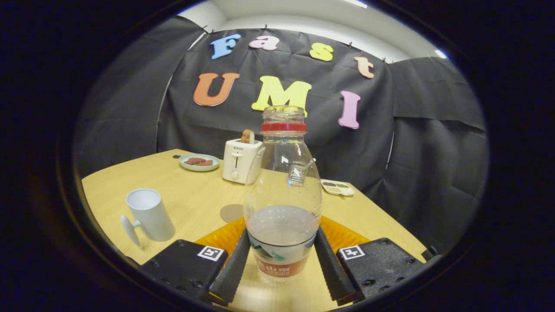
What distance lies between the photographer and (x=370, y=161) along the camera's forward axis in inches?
34.94

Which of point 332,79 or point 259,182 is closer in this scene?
point 259,182

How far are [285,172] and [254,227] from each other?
0.176 ft

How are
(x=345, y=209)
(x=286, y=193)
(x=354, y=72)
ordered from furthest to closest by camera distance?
(x=354, y=72) → (x=345, y=209) → (x=286, y=193)

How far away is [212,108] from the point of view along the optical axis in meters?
0.791

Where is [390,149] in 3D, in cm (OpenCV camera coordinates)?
(85.0, -10.5, 86.8)

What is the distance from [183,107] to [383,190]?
5.466ft

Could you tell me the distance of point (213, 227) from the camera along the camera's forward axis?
0.252 metres

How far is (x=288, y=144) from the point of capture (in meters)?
0.093

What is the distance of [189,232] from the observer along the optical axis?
0.212 metres

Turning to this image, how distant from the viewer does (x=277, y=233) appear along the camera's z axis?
0.294ft

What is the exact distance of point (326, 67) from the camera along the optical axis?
77.8 cm

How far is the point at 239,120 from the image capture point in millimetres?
812

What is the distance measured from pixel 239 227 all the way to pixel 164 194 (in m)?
0.372

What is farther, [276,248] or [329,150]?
[329,150]

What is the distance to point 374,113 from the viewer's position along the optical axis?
83.5 cm

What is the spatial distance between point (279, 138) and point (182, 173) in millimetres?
551

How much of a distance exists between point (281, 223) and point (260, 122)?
807 mm

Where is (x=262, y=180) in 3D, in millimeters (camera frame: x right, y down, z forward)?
(-13, 14, 93)

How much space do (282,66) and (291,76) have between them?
0.382 ft

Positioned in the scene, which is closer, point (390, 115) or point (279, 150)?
point (279, 150)

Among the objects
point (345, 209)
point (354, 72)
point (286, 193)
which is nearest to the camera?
point (286, 193)

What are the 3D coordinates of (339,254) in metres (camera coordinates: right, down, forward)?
(0.036, 0.067, 0.065)
